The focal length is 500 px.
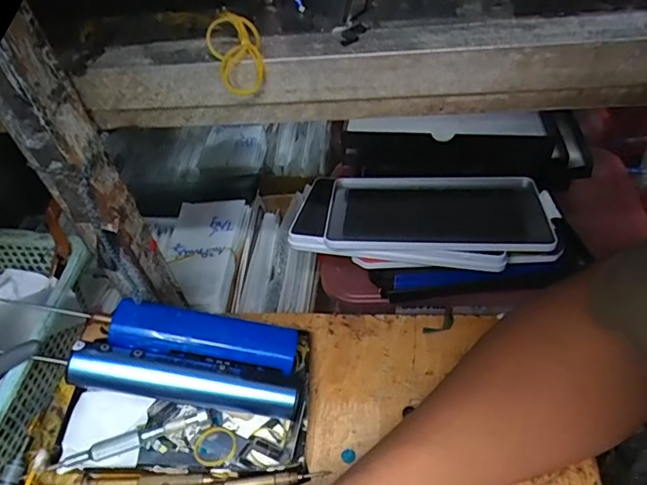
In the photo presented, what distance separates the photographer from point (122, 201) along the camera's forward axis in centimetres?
31.8

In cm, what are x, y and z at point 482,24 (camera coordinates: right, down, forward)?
(7.9, -10.9, 25.0)

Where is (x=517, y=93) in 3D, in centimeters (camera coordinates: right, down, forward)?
(9.9, -7.6, 25.7)

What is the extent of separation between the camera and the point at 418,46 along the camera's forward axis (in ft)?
0.815

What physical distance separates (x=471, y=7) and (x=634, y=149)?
39.3 centimetres

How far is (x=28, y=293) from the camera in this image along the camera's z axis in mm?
415

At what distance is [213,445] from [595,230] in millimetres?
405

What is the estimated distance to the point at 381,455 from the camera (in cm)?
27.6

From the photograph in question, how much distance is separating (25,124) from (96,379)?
0.170 m

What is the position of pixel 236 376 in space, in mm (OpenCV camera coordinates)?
(-60, 93, 350)

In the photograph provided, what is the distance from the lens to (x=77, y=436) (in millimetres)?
357

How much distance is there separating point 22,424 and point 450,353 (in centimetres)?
31.2

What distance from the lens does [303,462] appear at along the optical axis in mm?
333

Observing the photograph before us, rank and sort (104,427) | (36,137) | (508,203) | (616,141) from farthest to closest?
(616,141), (508,203), (104,427), (36,137)

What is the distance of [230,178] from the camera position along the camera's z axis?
2.172 ft

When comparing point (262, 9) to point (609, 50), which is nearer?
point (609, 50)

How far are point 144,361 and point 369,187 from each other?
0.809 ft

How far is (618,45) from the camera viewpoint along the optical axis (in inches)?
9.11

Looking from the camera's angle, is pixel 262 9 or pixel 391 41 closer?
pixel 391 41

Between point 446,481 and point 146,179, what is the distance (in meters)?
0.586

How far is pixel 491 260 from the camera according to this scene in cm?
39.2

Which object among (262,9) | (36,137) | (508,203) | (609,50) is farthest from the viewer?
(508,203)

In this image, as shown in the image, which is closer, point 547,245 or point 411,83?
point 411,83
